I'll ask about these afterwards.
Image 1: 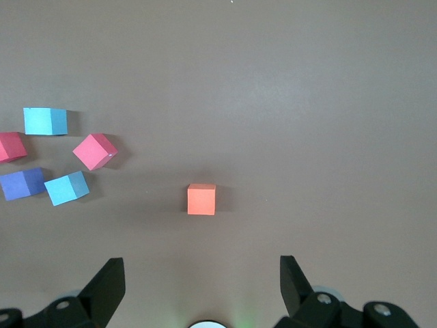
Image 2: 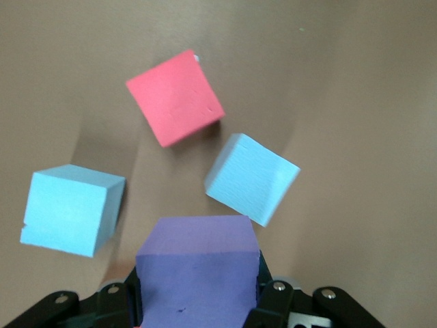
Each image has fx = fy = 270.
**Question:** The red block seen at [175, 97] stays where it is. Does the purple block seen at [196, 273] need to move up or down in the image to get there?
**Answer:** up

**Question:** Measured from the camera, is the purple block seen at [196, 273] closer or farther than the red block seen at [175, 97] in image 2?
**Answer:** closer

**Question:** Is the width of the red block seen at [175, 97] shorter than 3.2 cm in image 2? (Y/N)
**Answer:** N

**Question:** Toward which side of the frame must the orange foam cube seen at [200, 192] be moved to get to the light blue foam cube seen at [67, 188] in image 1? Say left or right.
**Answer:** left

